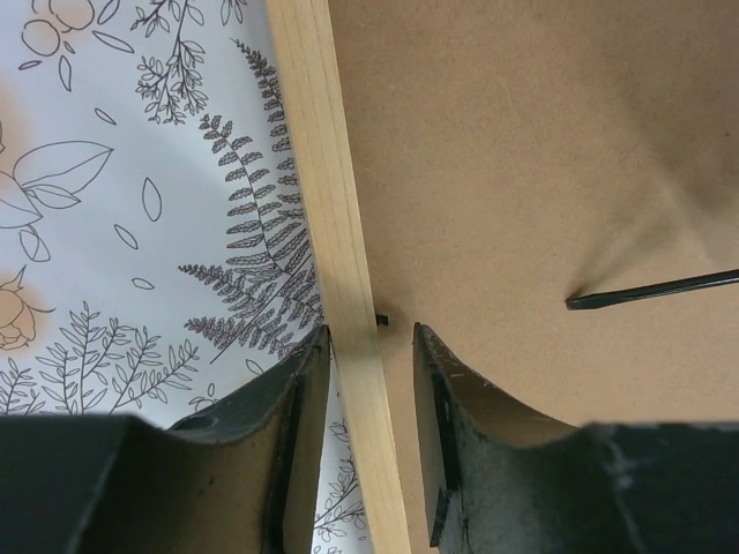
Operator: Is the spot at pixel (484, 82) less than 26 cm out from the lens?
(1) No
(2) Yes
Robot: 2
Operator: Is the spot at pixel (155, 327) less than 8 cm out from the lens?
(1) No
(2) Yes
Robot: 1
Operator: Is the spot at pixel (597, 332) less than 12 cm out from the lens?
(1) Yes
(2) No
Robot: 2
